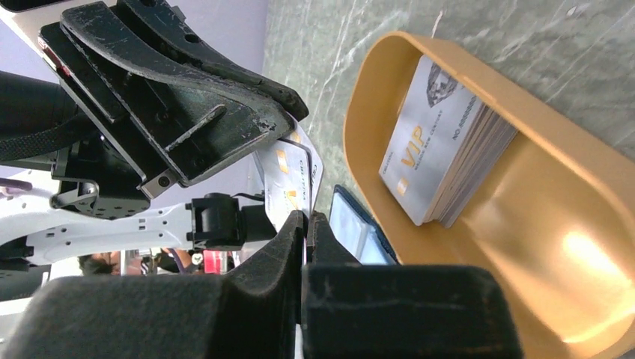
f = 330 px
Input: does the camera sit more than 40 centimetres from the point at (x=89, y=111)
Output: nope
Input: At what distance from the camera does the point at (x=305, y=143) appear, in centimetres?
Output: About 13.6 centimetres.
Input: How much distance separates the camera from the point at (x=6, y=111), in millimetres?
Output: It's about 191 millimetres away.
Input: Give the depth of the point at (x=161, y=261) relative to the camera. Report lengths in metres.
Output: The depth is 1.521 metres.
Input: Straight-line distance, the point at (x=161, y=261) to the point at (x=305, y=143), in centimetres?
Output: Estimated: 163.0 centimetres.
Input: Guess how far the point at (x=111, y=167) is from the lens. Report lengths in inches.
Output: Around 10.7 inches.
